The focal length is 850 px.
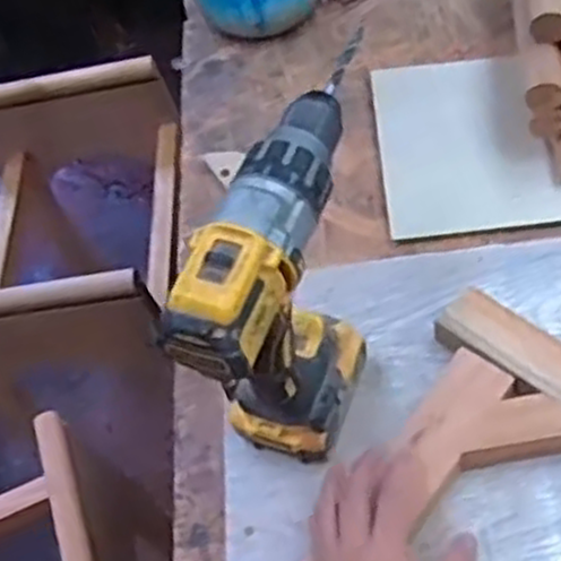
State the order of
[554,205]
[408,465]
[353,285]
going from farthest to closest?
[554,205] → [353,285] → [408,465]

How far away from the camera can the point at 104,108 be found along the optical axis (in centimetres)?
230.7

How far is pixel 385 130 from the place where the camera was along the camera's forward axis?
3.107 feet

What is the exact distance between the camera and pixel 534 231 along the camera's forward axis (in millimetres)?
789

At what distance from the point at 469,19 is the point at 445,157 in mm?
181

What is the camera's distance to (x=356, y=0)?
1.027 meters

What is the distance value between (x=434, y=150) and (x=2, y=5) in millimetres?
1712

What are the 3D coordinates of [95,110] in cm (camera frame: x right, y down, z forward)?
(-49.3, -45.5, 230.1)

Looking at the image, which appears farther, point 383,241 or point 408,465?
point 383,241

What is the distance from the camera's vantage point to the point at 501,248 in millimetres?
774

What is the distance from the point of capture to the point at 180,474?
0.726 meters

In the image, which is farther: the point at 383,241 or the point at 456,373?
the point at 383,241

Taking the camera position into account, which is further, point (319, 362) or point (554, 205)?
point (554, 205)

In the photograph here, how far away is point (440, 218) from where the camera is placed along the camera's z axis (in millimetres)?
949

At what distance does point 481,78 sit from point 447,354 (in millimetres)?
346

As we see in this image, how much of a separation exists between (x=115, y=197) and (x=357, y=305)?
1.588 m

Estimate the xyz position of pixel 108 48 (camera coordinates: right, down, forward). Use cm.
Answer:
(-48.7, -65.9, 243.4)

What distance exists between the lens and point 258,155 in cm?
55.1

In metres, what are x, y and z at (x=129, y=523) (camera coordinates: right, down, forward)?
(-0.219, 0.353, 1.263)

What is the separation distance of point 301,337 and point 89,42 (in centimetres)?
195.5

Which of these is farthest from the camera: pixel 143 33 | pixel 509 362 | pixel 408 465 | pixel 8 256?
pixel 143 33

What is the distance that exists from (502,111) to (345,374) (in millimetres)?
392

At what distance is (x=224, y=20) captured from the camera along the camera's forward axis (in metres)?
0.998
